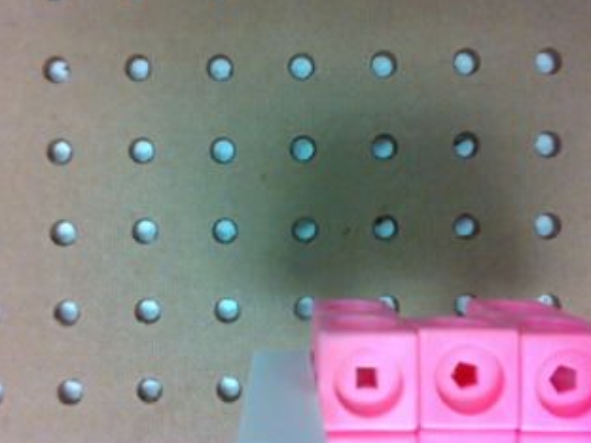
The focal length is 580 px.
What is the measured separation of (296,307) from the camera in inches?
7.30

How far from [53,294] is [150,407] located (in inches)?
1.86

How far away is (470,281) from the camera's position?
0.183m

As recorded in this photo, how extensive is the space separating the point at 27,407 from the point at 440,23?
0.580 feet

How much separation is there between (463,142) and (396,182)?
0.96 inches

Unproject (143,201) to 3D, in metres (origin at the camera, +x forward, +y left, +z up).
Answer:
(0.183, 0.048, 0.006)

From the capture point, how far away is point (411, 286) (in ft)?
0.602

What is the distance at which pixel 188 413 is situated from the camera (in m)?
0.187

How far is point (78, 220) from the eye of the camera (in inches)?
7.22

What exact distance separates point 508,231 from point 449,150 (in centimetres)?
3.1

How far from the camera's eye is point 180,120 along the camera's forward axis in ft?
0.594

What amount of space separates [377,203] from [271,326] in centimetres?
5.1

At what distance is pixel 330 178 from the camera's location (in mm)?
182

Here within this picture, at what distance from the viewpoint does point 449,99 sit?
0.180 meters

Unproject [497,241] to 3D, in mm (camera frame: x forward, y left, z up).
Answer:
(182, -63, -6)

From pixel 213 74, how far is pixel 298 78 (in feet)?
0.088

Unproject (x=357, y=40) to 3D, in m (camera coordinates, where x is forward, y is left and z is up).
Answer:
(0.179, -0.019, 0.056)

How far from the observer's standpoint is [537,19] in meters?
0.179
